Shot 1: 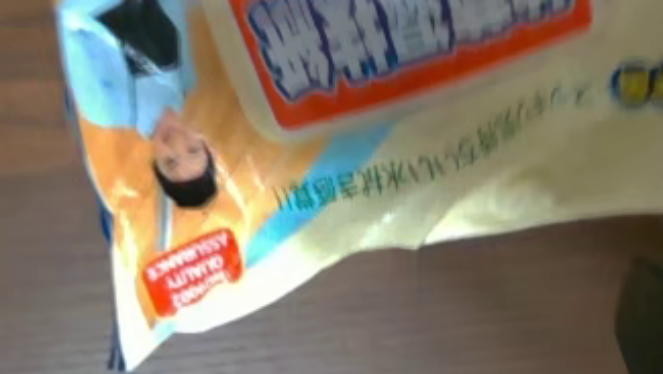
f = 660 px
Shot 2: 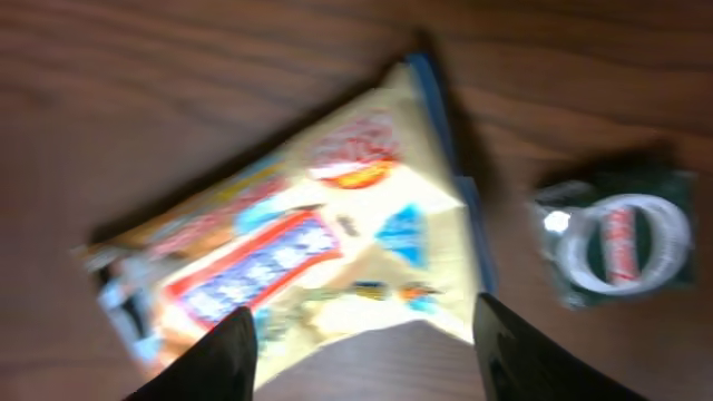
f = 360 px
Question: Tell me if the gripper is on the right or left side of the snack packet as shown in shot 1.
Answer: left

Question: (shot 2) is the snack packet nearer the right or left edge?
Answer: right

